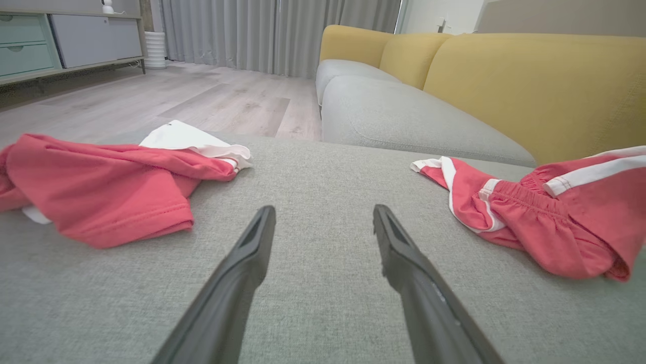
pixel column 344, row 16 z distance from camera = 3.120 m
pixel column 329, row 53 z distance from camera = 2.569 m
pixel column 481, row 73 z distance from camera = 1.026 m
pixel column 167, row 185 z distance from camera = 0.204 m
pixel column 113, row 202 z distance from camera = 0.185 m
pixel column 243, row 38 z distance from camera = 3.198 m
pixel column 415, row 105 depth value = 0.878 m
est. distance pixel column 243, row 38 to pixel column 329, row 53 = 1.404 m
